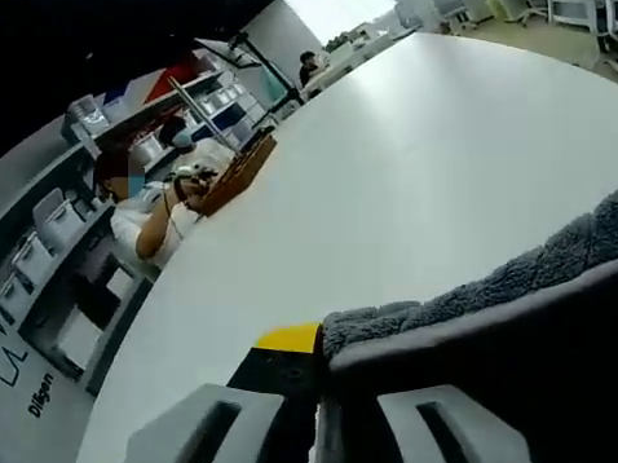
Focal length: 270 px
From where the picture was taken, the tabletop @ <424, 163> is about 28.3 cm away.
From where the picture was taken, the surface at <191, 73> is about 390.4 cm away.
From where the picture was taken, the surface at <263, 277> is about 36.1 cm away.
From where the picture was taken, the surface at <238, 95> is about 404.9 cm away.
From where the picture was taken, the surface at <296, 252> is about 34.4 cm away.
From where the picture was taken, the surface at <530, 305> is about 6.4 cm away.
